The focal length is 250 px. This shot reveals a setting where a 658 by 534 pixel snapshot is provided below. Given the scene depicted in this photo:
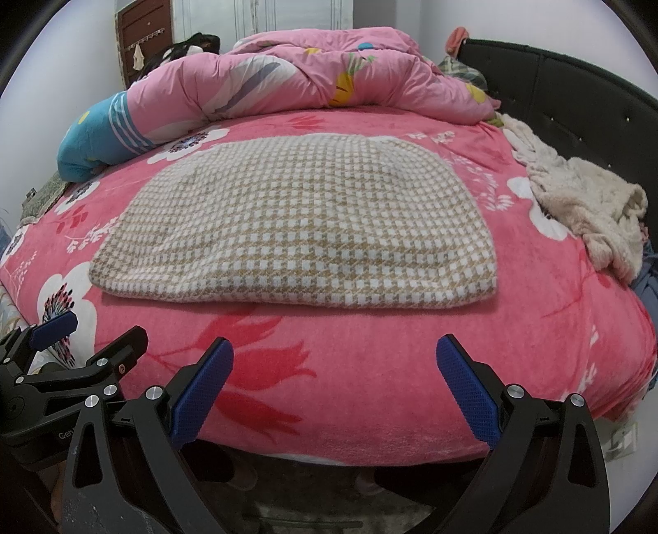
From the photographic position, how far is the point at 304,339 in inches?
7.80

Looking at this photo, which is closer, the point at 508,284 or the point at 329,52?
the point at 508,284

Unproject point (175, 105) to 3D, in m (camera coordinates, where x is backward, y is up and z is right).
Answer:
(-0.511, 0.481, -0.467)

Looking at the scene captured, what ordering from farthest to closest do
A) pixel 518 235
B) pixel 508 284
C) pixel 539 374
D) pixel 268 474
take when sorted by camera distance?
pixel 268 474
pixel 518 235
pixel 508 284
pixel 539 374

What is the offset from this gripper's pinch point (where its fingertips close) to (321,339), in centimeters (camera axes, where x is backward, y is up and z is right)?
(-6.8, -1.9, -1.2)

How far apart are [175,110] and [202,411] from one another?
81.2 centimetres

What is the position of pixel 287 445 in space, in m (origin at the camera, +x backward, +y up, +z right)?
(-0.156, -0.134, -0.036)

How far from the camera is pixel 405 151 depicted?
32.4cm

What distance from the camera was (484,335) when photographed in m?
0.19

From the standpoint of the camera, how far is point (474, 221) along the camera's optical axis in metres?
0.23

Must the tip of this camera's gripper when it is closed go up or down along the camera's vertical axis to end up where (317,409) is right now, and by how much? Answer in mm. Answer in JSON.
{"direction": "down", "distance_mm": 67}

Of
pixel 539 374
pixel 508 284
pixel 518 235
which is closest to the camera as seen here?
pixel 539 374

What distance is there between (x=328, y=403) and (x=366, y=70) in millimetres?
789

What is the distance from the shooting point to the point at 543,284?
21.8 cm

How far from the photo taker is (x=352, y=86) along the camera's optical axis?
1.965 feet

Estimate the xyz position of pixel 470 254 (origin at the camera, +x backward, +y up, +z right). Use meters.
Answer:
(-0.209, 0.014, 0.125)

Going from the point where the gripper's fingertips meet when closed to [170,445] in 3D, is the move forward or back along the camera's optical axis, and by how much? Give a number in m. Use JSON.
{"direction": "back", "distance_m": 0.087}

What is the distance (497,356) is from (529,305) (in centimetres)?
7.7

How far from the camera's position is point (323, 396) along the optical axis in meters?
0.17

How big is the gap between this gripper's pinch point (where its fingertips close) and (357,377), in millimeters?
68

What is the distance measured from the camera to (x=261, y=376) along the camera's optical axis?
179 mm

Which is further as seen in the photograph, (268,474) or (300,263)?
(268,474)

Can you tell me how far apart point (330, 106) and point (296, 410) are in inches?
30.36

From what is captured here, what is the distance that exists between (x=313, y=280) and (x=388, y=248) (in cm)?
7.1

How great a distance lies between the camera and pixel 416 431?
0.15 metres

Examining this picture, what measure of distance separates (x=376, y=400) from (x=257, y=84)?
78.8 centimetres

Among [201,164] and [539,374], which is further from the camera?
[201,164]
